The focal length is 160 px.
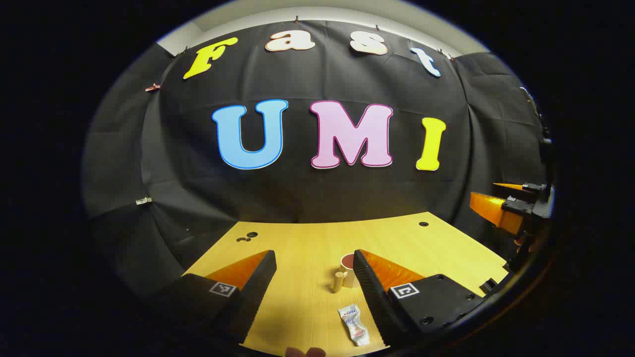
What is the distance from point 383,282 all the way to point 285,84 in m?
0.704

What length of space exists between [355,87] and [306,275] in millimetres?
802

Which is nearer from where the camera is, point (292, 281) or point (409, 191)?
point (292, 281)

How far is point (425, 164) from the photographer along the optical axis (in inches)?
25.60

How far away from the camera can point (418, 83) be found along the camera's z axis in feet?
1.649

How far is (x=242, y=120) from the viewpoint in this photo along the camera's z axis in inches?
21.72

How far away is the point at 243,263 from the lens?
0.353ft

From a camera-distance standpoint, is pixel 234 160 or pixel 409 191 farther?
pixel 409 191

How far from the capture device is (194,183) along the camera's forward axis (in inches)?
23.99

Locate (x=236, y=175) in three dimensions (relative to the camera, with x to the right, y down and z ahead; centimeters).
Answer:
(-35.0, -3.5, 63.0)

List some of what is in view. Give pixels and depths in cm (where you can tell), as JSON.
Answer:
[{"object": "cup", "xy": [347, 270], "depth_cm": 32.7}, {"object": "toothpaste", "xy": [353, 323]}, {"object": "desktop", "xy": [307, 258], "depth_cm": 49.2}]

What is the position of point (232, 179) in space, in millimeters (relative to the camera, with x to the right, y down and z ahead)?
(-376, -15, 633)

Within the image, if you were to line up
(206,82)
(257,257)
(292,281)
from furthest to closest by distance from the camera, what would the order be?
(206,82)
(292,281)
(257,257)

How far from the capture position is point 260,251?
512 millimetres

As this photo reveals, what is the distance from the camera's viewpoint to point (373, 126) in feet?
1.944

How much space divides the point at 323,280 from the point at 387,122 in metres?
0.708

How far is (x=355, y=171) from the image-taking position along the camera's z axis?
25.99 inches

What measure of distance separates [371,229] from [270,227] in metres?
0.472
